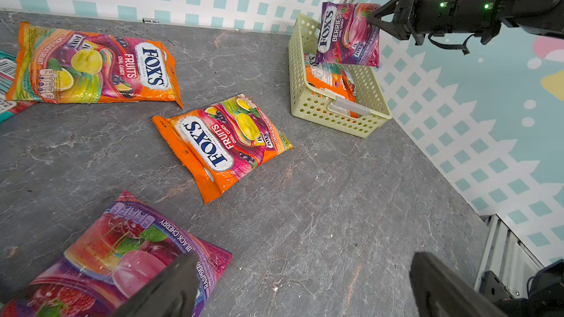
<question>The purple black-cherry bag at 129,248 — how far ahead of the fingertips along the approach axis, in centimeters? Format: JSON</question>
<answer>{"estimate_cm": 7}</answer>
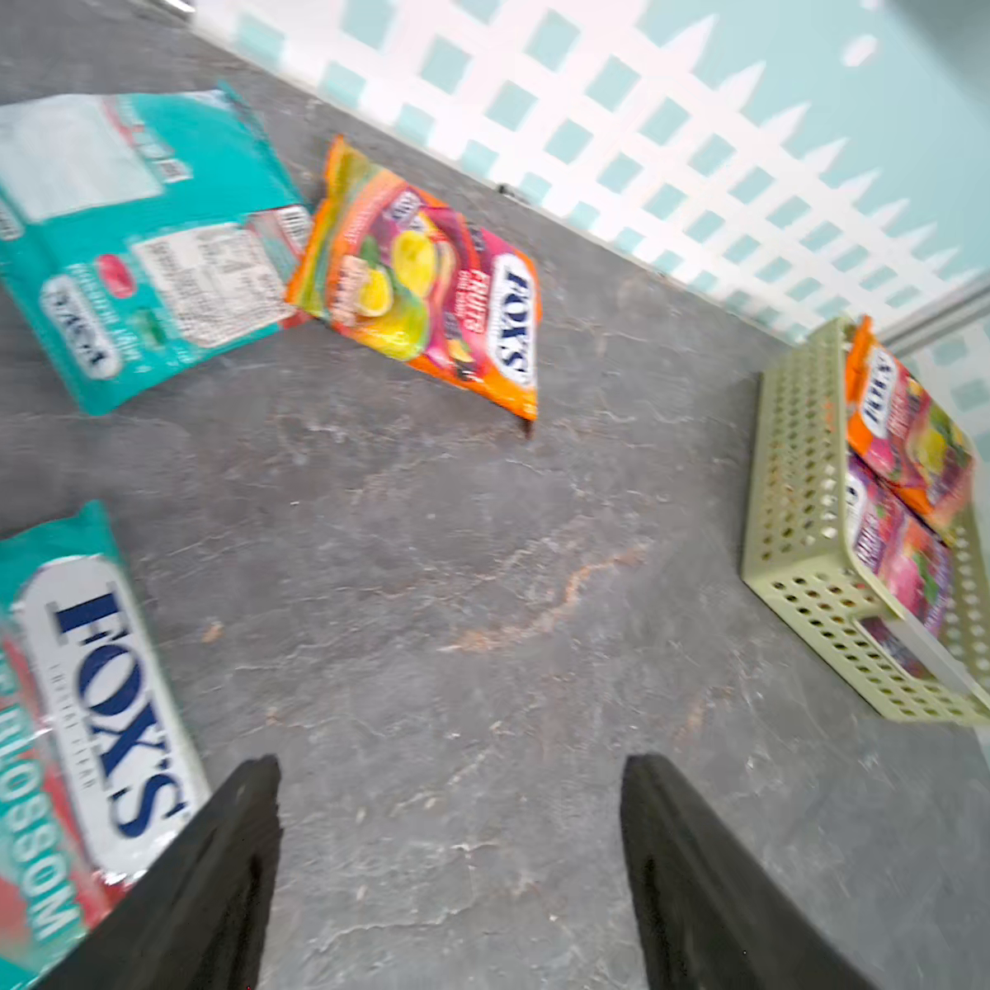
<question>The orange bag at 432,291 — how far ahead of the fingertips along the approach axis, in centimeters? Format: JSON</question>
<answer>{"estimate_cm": 29}</answer>
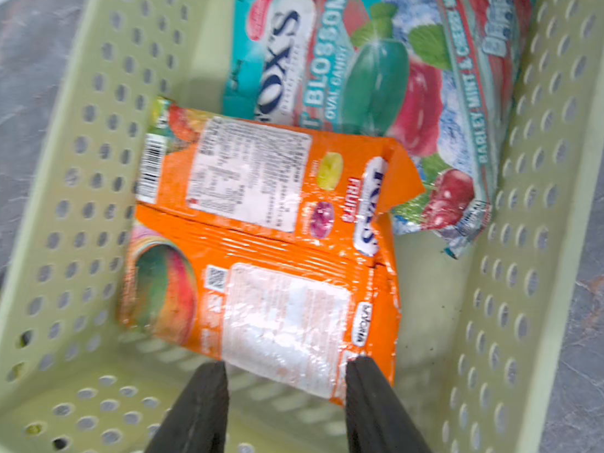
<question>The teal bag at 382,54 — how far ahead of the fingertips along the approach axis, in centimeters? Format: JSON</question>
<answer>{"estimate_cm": 14}</answer>
